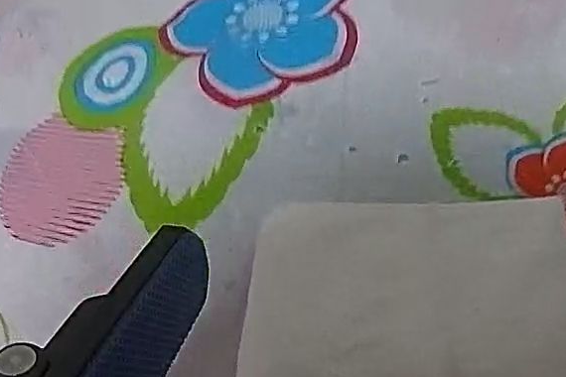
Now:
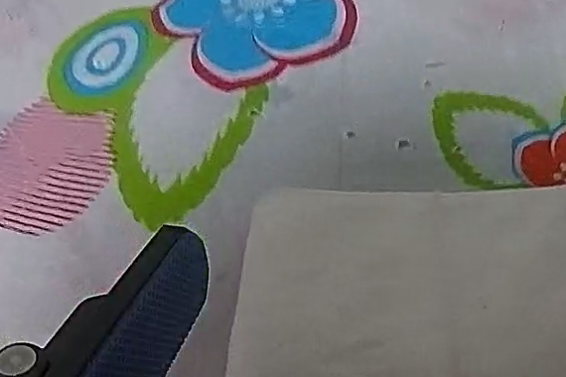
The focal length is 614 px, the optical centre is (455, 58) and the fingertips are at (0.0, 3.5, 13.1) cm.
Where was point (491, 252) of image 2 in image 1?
[486, 260]
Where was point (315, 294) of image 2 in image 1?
[320, 299]
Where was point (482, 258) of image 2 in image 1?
[477, 265]
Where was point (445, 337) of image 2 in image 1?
[442, 339]
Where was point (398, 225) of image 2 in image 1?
[398, 235]
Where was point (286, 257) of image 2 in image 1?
[292, 266]
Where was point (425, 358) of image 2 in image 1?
[423, 359]
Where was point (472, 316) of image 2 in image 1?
[467, 320]
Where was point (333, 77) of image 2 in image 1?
[335, 94]
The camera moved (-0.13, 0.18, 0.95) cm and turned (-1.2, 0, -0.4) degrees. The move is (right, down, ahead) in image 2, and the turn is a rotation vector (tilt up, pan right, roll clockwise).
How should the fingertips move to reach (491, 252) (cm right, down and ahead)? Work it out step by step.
Match in image 1: (486, 260)
Lens distortion: small
With the camera's turn undone = (486, 260) rotated by (1.2, 0, 0.4) degrees = (484, 246)
Disparity in x = 484 − 491 = -7 px, too small to triangulate
Estimated depth ≈ 14.1 cm
Right of the camera ≈ 0.9 cm
Down from the camera ≈ 4.6 cm
Offset = (right, down, depth) − fingertips = (0.9, 4.6, 14.1) − (0.0, 3.5, 13.1) = (0.9, 1.1, 1.0) cm
Is that point where the fingertips would close? maybe
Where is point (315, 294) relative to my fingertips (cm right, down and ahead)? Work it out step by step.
Match in image 1: (320, 299)
Lens distortion: too large to triangulate
Estimated depth ≈ 13.3 cm
Right of the camera ≈ -3.3 cm
Down from the camera ≈ 5.5 cm
Offset = (right, down, depth) − fingertips = (-3.3, 5.5, 13.3) − (0.0, 3.5, 13.1) = (-3.3, 2.0, 0.2) cm
Is that point where the fingertips would close? no
